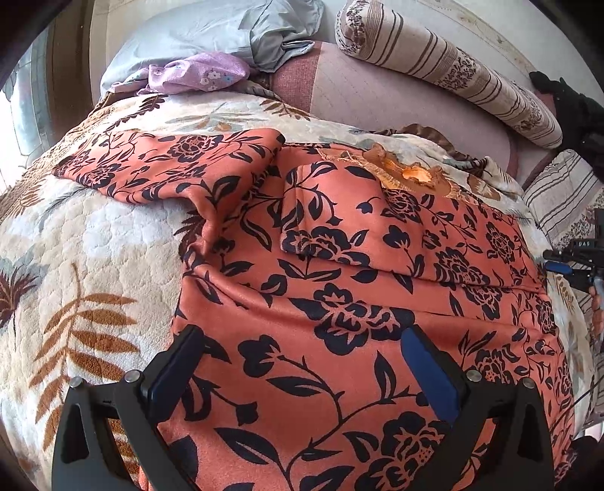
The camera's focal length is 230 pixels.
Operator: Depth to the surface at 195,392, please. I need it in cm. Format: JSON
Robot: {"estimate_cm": 9.8}
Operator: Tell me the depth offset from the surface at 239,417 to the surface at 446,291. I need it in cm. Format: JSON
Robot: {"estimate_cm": 8.8}
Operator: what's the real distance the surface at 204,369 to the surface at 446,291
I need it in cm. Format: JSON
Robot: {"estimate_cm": 20.4}
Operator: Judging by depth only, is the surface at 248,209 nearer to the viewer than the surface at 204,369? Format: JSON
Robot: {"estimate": false}
